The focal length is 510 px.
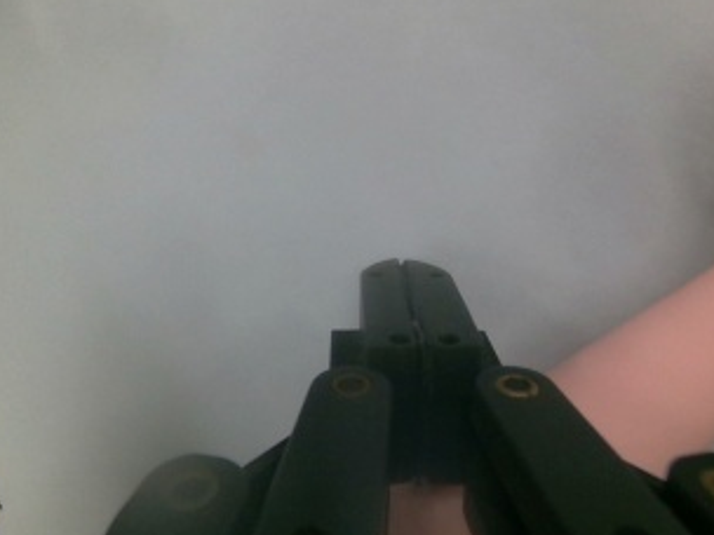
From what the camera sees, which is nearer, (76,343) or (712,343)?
(712,343)

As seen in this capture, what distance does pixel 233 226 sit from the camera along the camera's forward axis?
0.460ft

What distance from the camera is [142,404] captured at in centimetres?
13.0

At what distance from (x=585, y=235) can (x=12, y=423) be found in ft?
0.511

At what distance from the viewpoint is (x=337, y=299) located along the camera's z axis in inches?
5.02

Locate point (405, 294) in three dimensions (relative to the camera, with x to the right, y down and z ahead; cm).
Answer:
(0.9, 0.5, 9.2)

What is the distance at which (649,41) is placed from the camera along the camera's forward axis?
131 mm

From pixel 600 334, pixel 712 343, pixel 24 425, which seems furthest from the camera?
pixel 24 425

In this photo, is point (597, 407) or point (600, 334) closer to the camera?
point (597, 407)

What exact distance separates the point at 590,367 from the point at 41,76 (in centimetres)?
19.3

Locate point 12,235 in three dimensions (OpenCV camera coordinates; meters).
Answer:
(-0.106, -0.010, 0.157)

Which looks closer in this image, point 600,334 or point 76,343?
point 600,334

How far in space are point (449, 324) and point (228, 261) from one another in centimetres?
7.5

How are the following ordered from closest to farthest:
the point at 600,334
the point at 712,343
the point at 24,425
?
1. the point at 712,343
2. the point at 600,334
3. the point at 24,425

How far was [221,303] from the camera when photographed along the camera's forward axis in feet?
0.439

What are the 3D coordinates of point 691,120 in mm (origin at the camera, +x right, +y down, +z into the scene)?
(80, -35, 122)

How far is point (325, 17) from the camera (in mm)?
156

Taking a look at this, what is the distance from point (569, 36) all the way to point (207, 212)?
110 millimetres

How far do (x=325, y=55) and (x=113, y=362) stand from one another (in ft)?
0.347

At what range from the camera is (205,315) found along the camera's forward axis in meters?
0.134

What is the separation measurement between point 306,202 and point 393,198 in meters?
0.024

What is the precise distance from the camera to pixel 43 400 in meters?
0.137

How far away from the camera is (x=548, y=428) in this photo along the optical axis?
60 millimetres
